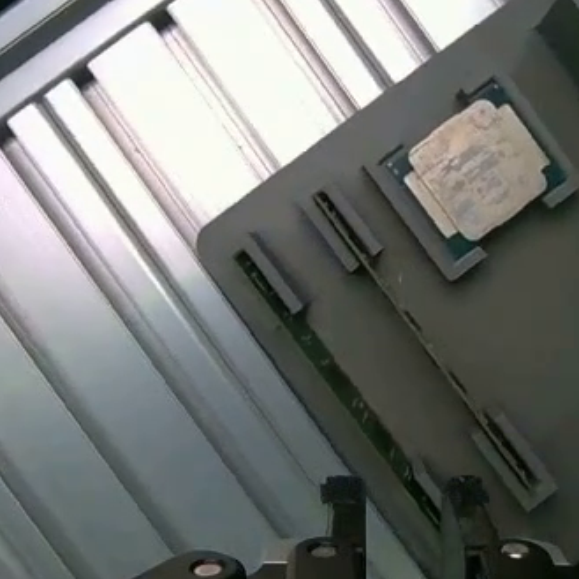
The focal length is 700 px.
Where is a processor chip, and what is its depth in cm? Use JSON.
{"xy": [481, 164], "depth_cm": 25.9}
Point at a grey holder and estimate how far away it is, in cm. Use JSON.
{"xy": [571, 27], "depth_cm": 24.8}
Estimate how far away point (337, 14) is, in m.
0.281
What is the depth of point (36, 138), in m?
0.280
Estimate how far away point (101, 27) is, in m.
0.279
